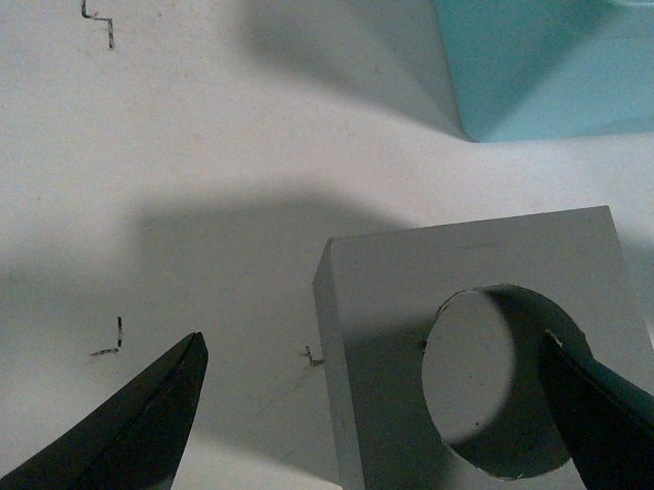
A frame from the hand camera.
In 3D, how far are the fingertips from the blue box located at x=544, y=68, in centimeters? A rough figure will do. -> About 12 centimetres from the blue box.
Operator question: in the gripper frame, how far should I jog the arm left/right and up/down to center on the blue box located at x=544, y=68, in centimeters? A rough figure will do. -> Shift 7 centimetres right and 5 centimetres up.
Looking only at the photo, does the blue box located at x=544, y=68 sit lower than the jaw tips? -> No.
